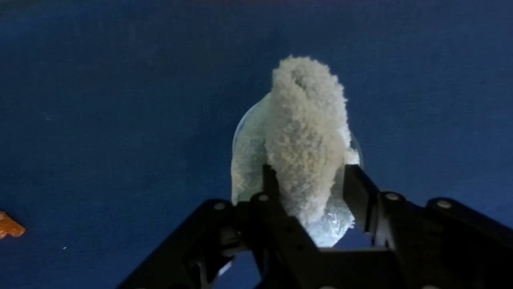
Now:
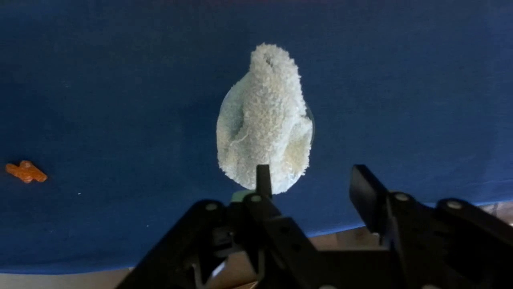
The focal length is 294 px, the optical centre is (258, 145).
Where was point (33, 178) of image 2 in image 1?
[7, 233]
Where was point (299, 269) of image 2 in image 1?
on the gripper
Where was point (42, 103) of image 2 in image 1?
[18, 141]
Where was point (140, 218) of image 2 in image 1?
hidden
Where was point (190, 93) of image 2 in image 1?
[197, 120]
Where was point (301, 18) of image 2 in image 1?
[327, 24]
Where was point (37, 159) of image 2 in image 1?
[13, 209]
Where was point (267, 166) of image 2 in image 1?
moved
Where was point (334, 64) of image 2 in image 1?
[368, 77]
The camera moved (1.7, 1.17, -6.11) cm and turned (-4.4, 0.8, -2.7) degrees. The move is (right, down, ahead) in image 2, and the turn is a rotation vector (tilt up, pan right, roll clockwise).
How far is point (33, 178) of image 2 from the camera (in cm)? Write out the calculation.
Match in image 1: (7, 233)
Lens distortion: small
Without the rotation = (7, 233) rotated by (4.4, -0.8, 2.7) degrees = (1, 198)
Disparity in x = 1 - 33 = -32 px
Pixels from centre = 1 - 258 = -257 px
Depth = (focal length × move right - pixels from centre × move ahead) / disparity = (294 × 1.7 - (-257) × (-6.11)) / (-32) = (499.8 - 1570.27) / (-32) = -1070.47 / (-32) = 33.5 cm
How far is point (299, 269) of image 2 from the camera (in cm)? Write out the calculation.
Match in image 1: it moves with the camera, so can't triangulate
Depth by eye ≈ 7.7 cm
